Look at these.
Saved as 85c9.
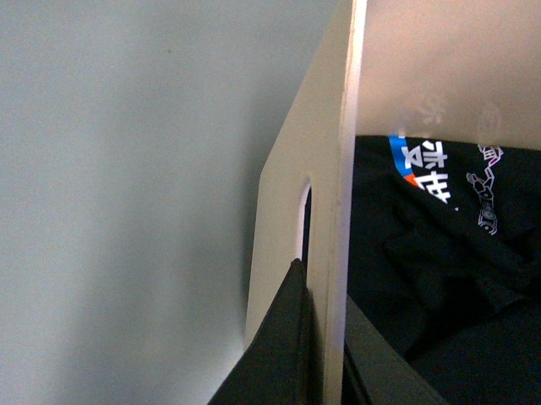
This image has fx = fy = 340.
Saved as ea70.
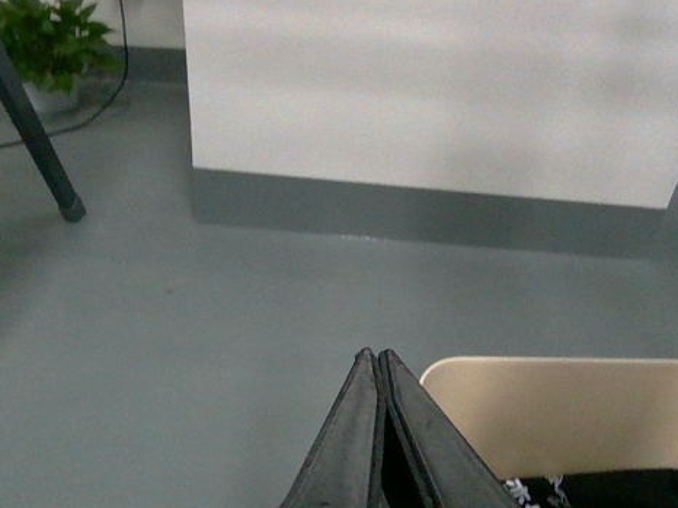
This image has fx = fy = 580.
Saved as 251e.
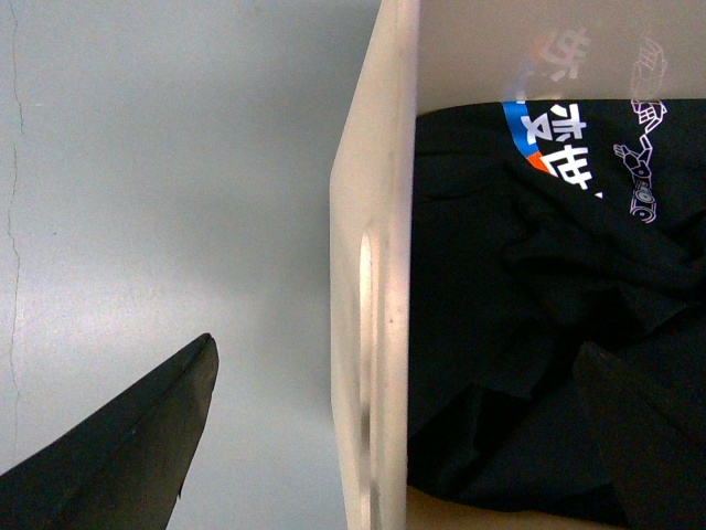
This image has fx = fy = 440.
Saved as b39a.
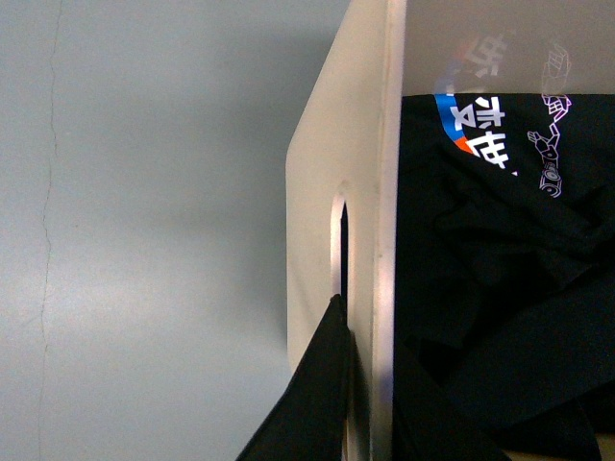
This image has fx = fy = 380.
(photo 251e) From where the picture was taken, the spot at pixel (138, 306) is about 282 mm away.
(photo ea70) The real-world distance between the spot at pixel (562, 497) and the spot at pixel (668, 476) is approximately 118 mm.
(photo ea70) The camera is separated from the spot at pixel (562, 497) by 638 mm.
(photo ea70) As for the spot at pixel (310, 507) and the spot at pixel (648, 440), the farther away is the spot at pixel (648, 440).
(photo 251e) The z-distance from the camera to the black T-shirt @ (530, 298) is 286 mm.
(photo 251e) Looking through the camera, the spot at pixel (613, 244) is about 286 mm away.
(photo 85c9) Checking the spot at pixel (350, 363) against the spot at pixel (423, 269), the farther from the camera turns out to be the spot at pixel (423, 269).
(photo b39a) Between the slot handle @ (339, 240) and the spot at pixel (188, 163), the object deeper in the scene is the spot at pixel (188, 163).
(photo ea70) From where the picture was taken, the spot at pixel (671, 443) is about 644 mm away.
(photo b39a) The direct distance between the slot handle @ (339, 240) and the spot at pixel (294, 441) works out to 65 mm.
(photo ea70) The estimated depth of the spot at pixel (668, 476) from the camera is 642 mm.
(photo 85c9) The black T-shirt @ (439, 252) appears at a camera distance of 282 mm.
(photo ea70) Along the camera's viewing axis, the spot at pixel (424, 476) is 71 mm out.
